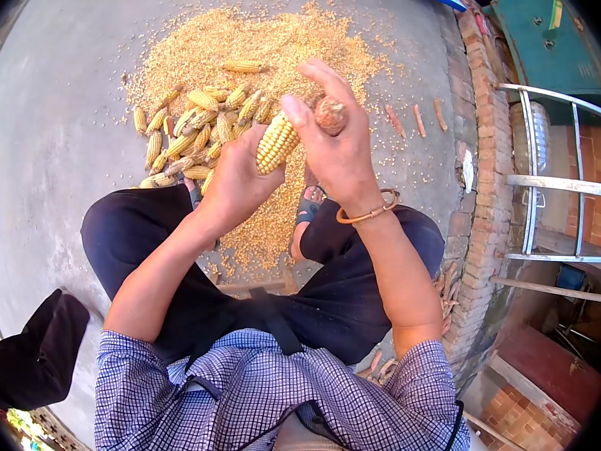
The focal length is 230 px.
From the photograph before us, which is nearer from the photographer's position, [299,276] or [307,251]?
[307,251]

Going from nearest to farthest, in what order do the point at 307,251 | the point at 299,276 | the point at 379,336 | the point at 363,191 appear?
the point at 363,191 < the point at 379,336 < the point at 307,251 < the point at 299,276

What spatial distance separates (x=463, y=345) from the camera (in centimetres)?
92.7

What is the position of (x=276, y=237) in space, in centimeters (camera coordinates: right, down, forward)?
(-7.9, 3.9, 75.1)

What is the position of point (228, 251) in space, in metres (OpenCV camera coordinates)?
(-0.236, 0.085, 0.730)

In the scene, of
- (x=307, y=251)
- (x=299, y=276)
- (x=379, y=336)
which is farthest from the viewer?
(x=299, y=276)

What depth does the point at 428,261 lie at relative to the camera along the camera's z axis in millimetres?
304

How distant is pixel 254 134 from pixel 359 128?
106mm

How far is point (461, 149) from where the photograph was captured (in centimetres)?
83.5

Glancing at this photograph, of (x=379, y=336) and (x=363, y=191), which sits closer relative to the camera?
(x=363, y=191)

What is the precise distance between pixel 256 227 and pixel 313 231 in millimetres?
214

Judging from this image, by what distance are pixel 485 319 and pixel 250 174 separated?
1.446 metres

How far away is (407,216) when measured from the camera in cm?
33.0

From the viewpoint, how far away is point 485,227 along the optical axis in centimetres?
81.6

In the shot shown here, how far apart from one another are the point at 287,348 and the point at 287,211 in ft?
1.554

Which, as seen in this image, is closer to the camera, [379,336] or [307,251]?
[379,336]

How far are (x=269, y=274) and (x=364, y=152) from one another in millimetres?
646

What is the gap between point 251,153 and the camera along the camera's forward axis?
0.219m

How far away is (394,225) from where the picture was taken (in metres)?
0.218

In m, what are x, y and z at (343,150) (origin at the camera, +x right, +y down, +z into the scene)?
(0.036, -0.062, 0.183)

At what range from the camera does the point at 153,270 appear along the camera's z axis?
213mm

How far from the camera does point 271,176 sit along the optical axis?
242mm

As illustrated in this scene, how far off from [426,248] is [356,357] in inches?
9.87
